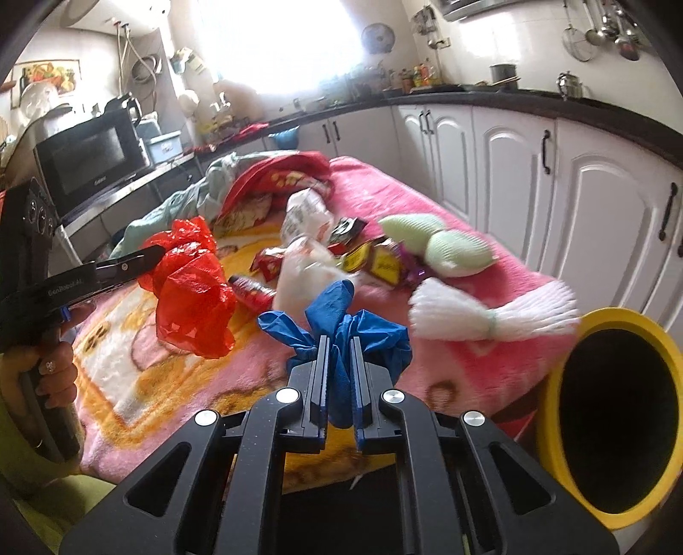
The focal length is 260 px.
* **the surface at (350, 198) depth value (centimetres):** 49.3
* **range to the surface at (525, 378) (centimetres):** 16.0
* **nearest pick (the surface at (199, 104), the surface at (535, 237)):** surface at (535, 237)
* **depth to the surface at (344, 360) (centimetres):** 11.3
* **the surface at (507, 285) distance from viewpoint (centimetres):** 23.2
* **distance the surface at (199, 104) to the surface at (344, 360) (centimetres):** 226.6
